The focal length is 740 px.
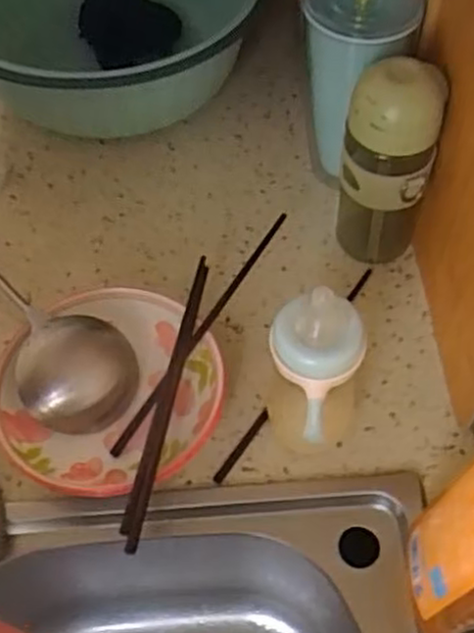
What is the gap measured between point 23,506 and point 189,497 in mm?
126

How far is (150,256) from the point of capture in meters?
0.696

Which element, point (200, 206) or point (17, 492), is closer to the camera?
point (17, 492)

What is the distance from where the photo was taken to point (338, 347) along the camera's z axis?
1.539 ft

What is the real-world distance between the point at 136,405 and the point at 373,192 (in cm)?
26.1

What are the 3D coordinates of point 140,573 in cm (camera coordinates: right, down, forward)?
(-8.6, 23.2, 67.1)

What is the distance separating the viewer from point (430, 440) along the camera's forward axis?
59.3 cm

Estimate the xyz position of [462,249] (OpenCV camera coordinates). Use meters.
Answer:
(0.179, -0.053, 0.575)

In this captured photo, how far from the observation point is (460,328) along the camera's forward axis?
0.585 meters

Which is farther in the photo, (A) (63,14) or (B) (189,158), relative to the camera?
(A) (63,14)

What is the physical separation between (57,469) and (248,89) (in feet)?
1.556

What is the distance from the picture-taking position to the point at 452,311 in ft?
1.967

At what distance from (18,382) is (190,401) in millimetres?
136

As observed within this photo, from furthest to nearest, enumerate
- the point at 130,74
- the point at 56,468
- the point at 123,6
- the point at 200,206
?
the point at 123,6 > the point at 200,206 > the point at 130,74 > the point at 56,468

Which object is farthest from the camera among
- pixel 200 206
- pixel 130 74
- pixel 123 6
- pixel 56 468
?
pixel 123 6

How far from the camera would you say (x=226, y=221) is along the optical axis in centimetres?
72.1

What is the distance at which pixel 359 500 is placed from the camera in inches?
22.25

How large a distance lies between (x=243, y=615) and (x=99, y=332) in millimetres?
296

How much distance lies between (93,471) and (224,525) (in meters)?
0.109

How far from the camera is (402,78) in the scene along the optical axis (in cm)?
54.6

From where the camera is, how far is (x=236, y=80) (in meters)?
0.843

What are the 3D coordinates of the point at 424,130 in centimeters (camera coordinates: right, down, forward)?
(14.4, -14.2, 55.7)

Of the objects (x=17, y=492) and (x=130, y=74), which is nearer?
(x=17, y=492)
